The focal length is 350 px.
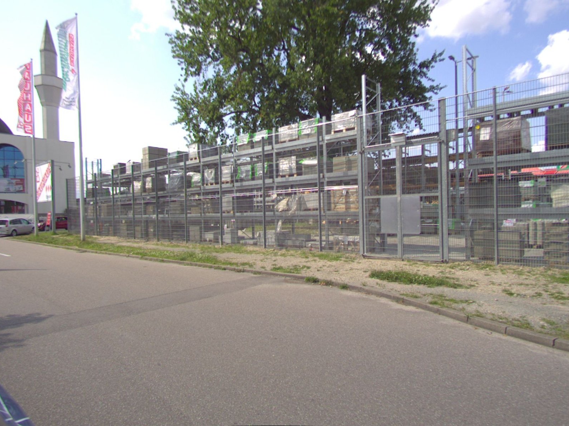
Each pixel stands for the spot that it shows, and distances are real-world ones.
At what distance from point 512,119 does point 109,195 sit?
20.7 m

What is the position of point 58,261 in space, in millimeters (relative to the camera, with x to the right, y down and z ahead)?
(-7500, 1564, 11582)

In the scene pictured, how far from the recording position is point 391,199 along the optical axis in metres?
10.0

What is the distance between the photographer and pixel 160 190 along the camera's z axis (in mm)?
19946

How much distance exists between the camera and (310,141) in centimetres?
1249

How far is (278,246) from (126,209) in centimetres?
1149

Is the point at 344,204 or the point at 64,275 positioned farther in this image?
the point at 344,204

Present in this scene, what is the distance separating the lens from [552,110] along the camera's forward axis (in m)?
8.19

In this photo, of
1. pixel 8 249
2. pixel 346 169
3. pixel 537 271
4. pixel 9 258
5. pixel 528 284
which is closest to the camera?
pixel 528 284

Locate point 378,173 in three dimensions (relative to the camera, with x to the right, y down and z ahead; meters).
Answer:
(3.16, -1.29, 11.97)

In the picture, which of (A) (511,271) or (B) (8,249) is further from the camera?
(B) (8,249)

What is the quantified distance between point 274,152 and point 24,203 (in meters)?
45.5

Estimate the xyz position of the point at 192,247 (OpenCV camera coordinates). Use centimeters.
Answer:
(-379, 138, 1447)

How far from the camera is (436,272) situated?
785 cm

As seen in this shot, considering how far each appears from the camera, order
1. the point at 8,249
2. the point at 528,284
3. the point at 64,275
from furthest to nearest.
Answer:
the point at 8,249, the point at 64,275, the point at 528,284

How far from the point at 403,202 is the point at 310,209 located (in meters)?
3.56

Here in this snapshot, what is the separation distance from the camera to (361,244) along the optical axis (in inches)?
420

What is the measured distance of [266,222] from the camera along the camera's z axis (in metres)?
13.1

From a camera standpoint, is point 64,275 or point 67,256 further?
point 67,256

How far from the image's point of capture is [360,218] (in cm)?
1257

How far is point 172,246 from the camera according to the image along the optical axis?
15.3 meters

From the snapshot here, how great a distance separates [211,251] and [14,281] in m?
6.11

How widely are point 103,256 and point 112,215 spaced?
8647mm
